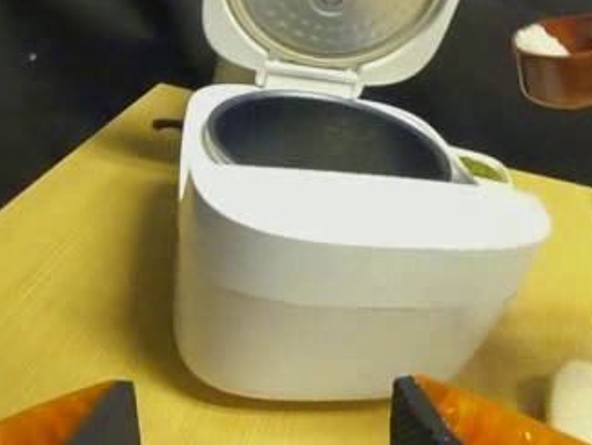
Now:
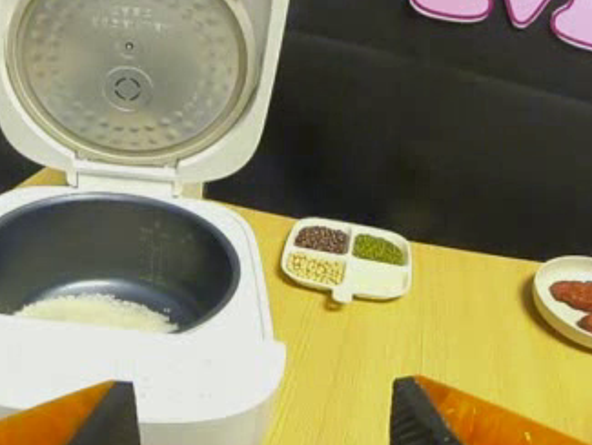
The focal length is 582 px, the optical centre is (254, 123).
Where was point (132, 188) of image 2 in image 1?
[317, 88]
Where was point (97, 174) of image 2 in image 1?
[286, 74]
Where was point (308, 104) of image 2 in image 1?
hidden
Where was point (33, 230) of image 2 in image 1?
[255, 118]
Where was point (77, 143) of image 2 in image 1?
[274, 44]
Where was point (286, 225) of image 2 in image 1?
hidden
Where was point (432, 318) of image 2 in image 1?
hidden
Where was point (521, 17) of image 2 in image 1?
out of view
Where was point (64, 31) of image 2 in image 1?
out of view
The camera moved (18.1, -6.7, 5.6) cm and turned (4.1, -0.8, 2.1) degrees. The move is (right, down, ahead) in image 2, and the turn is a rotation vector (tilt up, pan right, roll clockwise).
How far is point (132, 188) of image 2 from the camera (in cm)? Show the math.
Match in image 1: (317, 88)
Lens distortion: too large to triangulate
Depth ≈ 51.6 cm
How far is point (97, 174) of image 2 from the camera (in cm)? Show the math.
Match in image 1: (286, 74)
Lens distortion: too large to triangulate
Depth ≈ 51.1 cm
